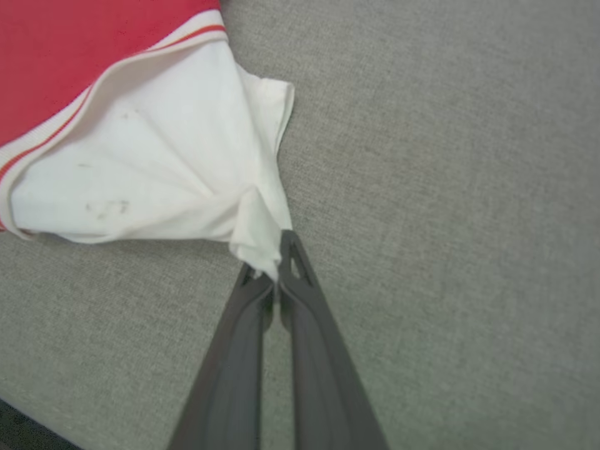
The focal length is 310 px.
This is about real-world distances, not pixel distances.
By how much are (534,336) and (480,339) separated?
0.082ft

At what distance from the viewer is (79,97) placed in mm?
131

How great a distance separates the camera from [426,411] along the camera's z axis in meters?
0.127

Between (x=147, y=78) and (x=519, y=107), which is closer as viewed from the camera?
(x=147, y=78)

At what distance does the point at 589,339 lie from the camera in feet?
0.462

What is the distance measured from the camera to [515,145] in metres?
0.168

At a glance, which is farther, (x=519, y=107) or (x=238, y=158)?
(x=519, y=107)

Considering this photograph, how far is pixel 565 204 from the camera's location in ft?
0.529

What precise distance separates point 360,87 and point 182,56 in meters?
0.091

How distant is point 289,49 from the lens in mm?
162

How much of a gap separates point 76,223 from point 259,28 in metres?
0.136

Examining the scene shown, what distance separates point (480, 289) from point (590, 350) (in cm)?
5.5

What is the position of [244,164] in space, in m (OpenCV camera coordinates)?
(-0.023, -0.026, 0.128)

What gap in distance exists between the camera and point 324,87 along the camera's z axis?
159mm

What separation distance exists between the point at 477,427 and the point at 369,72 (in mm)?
173

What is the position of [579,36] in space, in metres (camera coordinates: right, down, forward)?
(0.191, -0.129, 0.211)

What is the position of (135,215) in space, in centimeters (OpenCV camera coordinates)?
(-6.8, -0.4, 12.0)

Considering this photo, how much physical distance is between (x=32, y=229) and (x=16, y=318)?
38 millimetres

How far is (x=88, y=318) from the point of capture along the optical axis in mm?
119

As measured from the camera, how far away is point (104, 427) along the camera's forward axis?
11.4 centimetres

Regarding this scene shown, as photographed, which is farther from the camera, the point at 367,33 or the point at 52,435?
the point at 367,33
